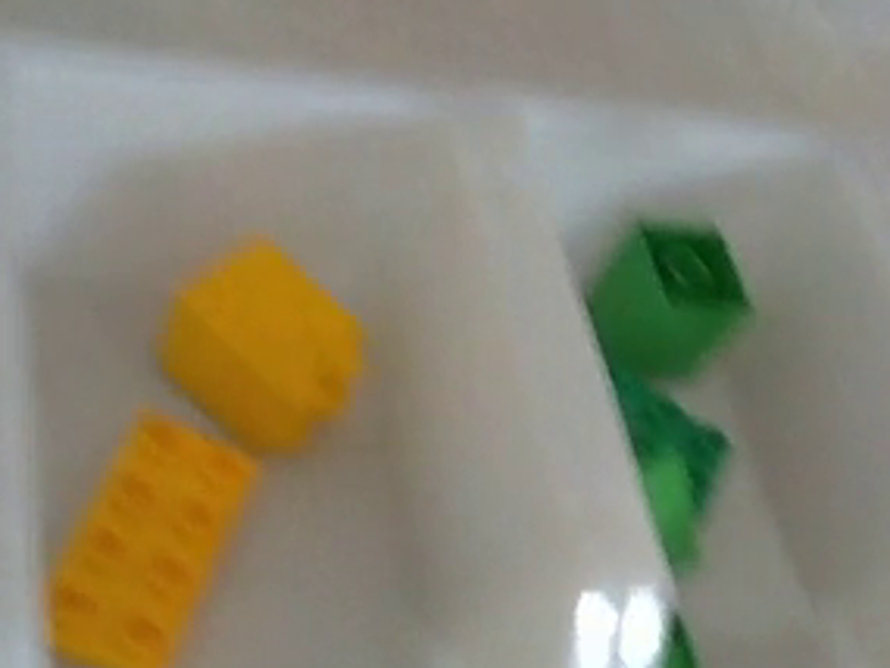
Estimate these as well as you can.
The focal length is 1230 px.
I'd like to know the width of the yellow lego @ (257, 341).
approximately 4.7 centimeters
